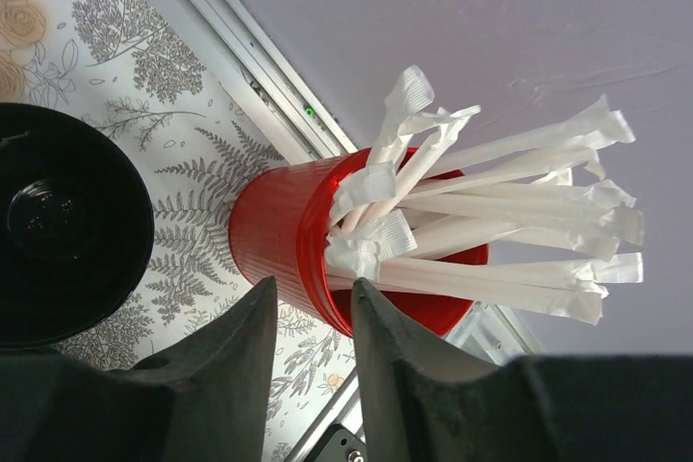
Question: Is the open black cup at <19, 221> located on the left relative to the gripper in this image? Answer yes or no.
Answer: Yes.

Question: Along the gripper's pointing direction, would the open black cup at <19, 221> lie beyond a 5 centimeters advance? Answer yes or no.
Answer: Yes.

